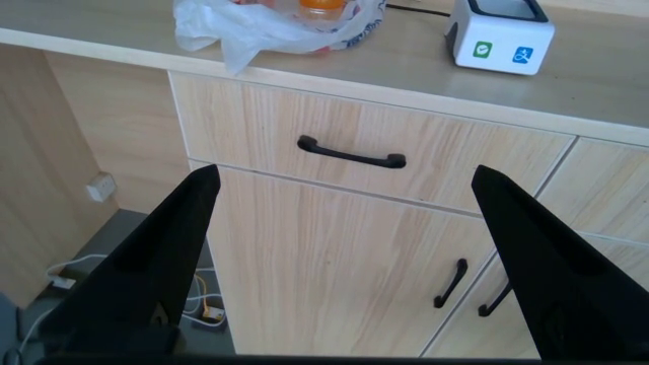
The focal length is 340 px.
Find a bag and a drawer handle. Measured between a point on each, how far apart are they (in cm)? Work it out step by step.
Bag: at (254, 28), depth ≈ 34.7 cm
Drawer handle: at (307, 142), depth ≈ 41.0 cm
Difference across the image ≈ 12.0 cm
Depth difference = 41.0 - 34.7 = 6.3 cm
Total distance = √(difference across the image² + depth difference²) = √(12.0² + 6.3²) = 13.6 cm
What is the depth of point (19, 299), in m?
1.156
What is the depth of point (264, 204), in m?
0.516
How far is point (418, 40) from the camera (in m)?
0.477
